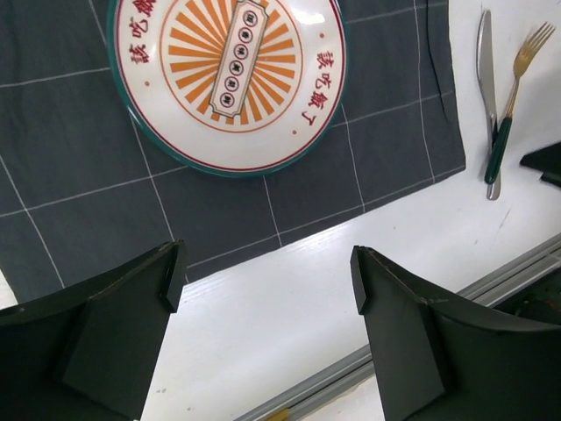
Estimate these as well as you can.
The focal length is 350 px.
- sideways offset of the knife from fingertips (inches; use signs: + is right): 9.5
- the dark green handle at 495,160 left or right of hand: right
- L/R offset from the jaws to the plate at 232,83 (inches; count right as positive): -1.5
- remaining end effector advance to the plate (inches): 7.6
- the knife along-axis offset from fingertips (inches): 11.6
- forward distance from the gripper tips along the tool axis to the dark green handle at 495,160 (inches): 9.3
